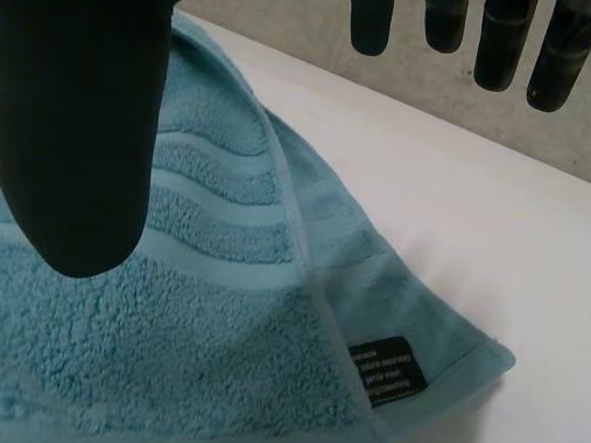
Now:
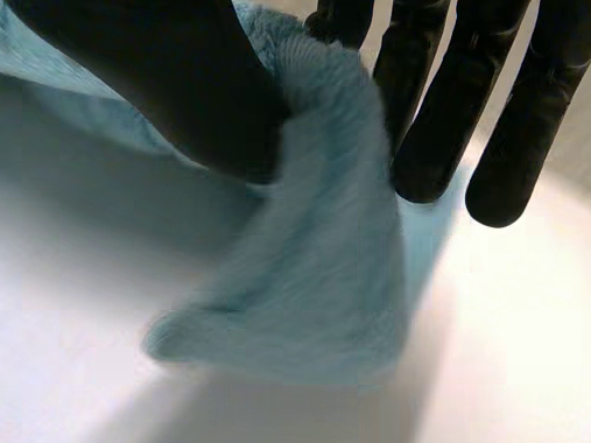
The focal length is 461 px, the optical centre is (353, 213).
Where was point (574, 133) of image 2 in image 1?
out of view
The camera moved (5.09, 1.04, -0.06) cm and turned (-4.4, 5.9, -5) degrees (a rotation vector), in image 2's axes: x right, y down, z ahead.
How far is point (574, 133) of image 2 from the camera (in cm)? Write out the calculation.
Match in image 1: out of view, so can't triangulate
Estimated depth ~ 62.7 cm
